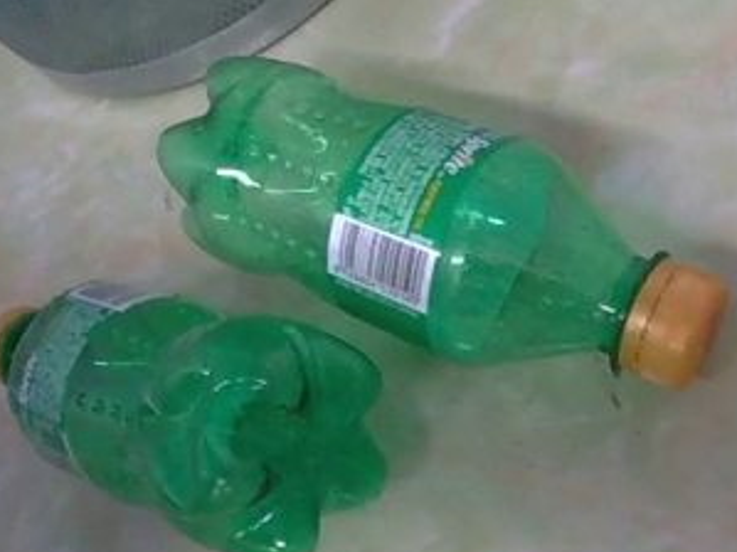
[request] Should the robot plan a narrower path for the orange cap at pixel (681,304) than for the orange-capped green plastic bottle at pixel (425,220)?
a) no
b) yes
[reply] b)
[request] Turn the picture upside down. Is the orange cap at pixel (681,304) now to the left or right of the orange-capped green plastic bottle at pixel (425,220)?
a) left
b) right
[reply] a)
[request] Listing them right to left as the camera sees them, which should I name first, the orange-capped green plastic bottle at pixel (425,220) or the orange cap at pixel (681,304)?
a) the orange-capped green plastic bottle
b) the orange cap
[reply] b)
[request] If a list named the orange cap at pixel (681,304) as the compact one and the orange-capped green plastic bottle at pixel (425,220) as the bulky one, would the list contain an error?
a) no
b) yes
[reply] a)
